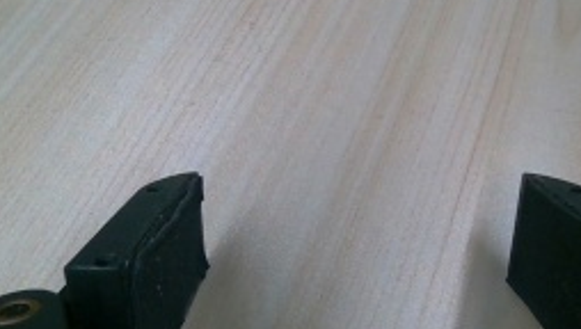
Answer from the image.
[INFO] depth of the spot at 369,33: 5 inches
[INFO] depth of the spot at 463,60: 5 inches
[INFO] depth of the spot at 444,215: 4 inches
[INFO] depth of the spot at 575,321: 3 inches
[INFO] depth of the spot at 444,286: 4 inches
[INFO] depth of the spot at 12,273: 4 inches
